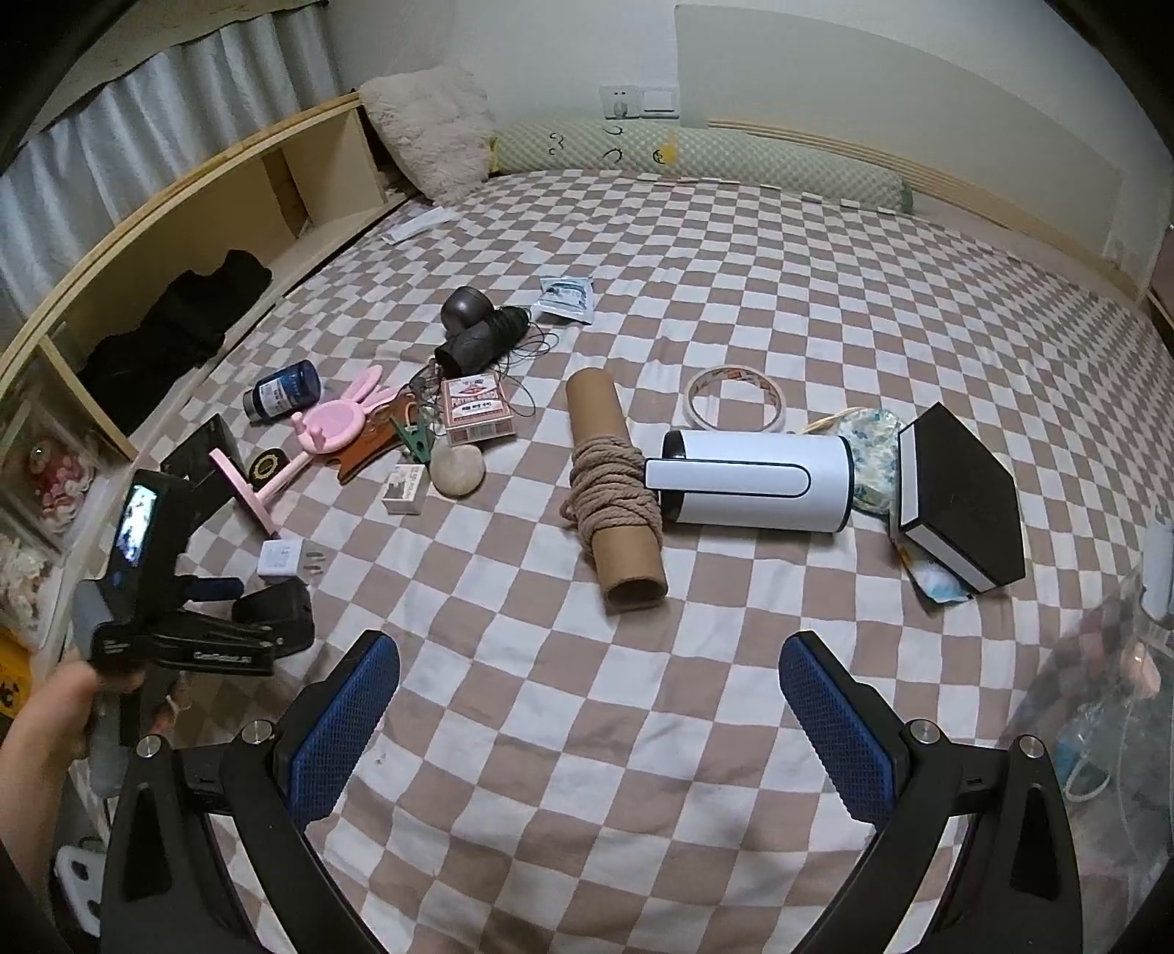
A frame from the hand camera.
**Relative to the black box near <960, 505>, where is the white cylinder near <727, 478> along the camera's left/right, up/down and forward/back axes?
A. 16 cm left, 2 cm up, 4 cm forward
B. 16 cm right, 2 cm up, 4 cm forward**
A. 16 cm left, 2 cm up, 4 cm forward

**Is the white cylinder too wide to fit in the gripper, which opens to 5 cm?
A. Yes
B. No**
A. Yes

